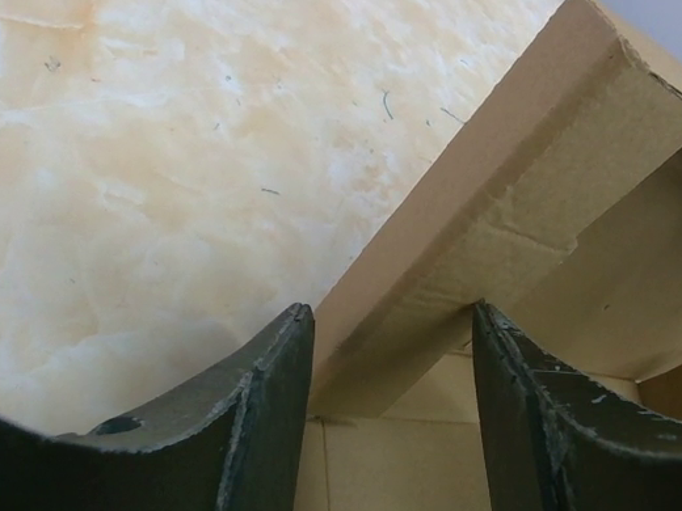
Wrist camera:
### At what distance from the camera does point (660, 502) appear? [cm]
4.7

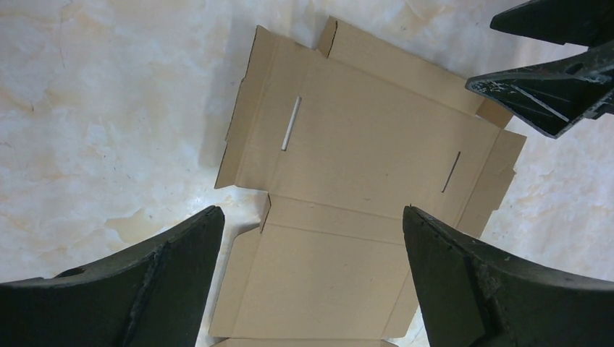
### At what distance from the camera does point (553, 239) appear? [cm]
45.8

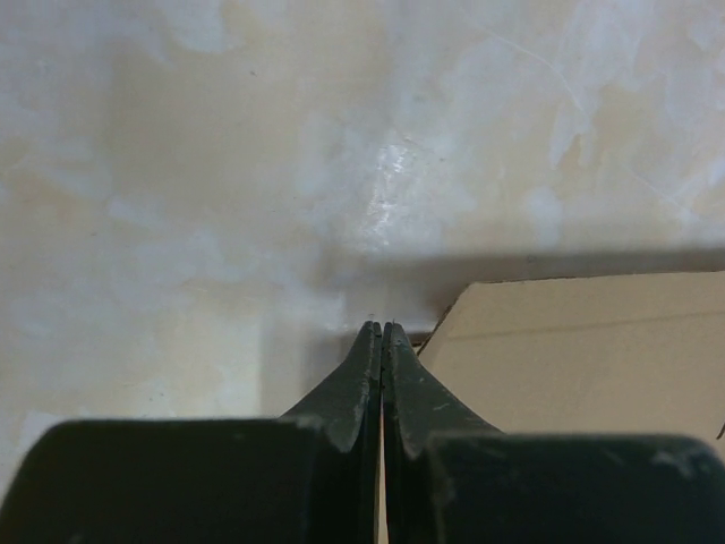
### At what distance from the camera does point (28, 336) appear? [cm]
14.1

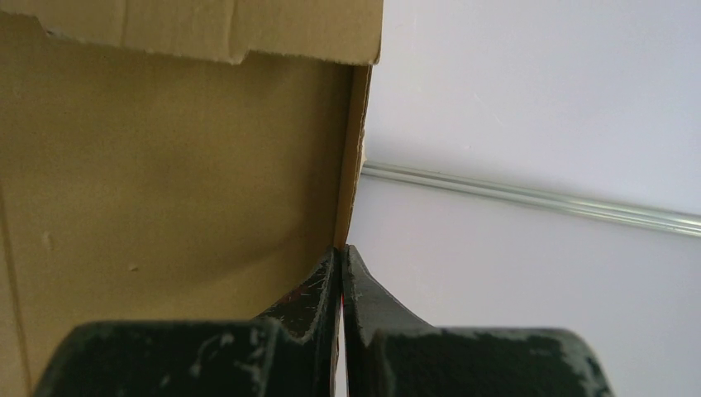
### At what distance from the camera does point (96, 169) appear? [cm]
13.5

